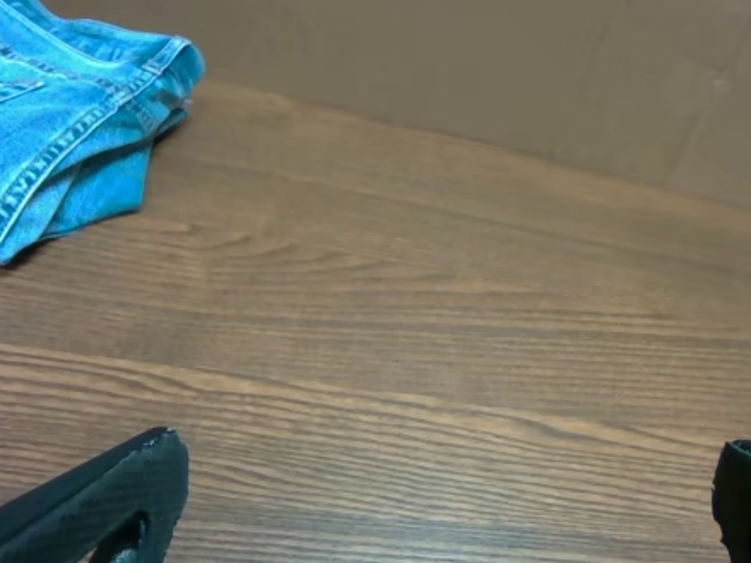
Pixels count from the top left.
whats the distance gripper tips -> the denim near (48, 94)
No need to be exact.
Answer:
0.38 m
